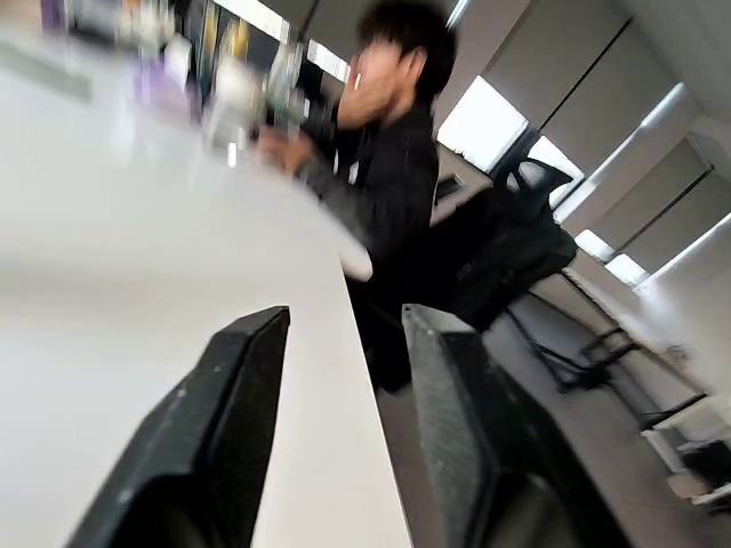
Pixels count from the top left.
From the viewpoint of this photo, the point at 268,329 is 0.081 meters away.
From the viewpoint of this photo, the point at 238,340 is 0.073 meters away.
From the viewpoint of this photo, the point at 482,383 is 0.062 meters away.
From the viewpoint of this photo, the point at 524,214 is 0.830 meters away.
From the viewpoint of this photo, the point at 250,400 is 0.070 meters away.
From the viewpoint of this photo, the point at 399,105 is 0.821 meters away.
